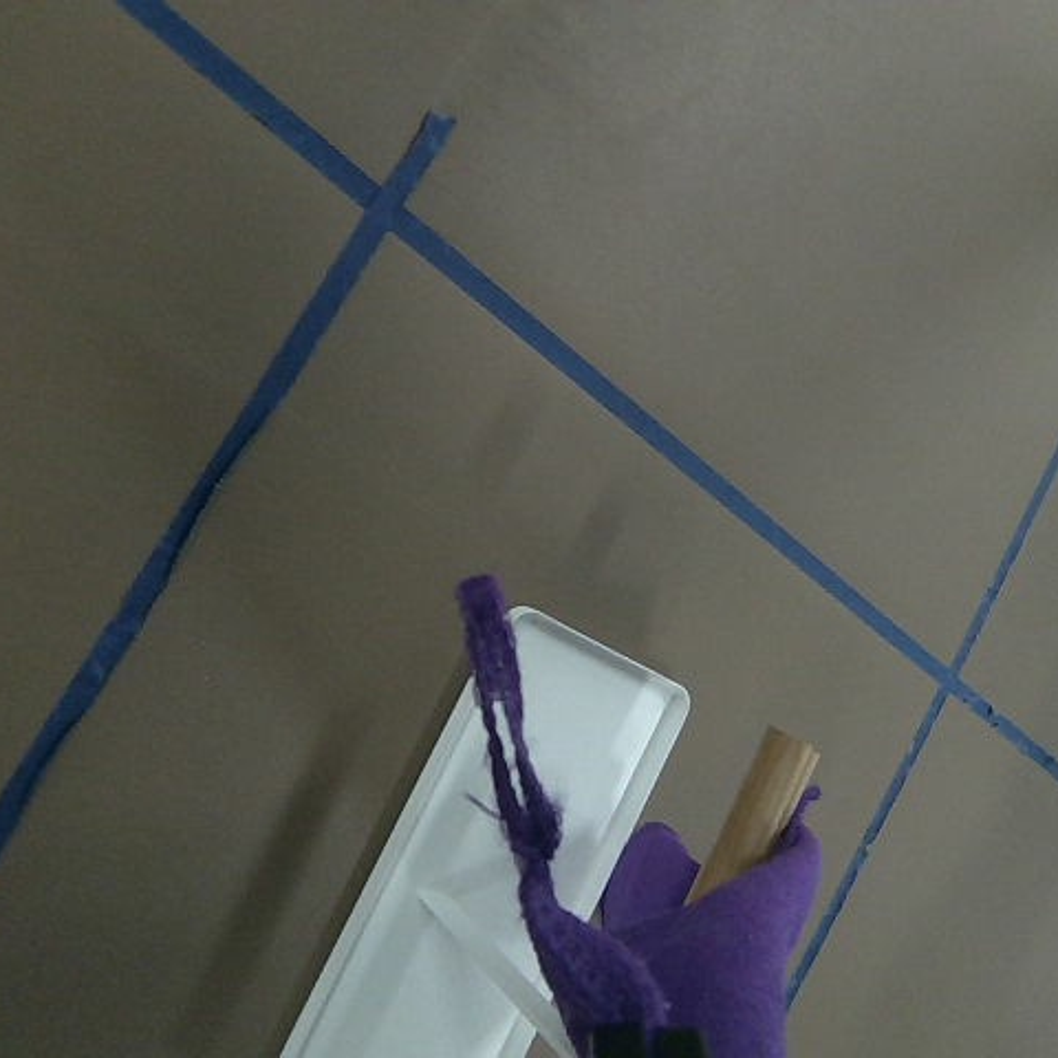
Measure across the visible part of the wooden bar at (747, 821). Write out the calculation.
True size ≈ 1.7 cm
Endpoints: (727, 811), (777, 835)
Apparent size = √((777 - 727)² + (835 - 811)²) = 55 px
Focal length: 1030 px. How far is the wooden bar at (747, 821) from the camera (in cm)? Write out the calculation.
Depth = focal length × true size / apparent size = 1030 × 1.7 / 55 = 31.8 cm
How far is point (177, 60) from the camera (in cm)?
31.4
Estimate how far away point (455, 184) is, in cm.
37.0
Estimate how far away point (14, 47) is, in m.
0.291
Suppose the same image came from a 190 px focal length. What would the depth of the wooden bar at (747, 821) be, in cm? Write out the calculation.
Depth = focal length × true size / apparent size = 190 × 1.7 / 55 = 5.9 cm
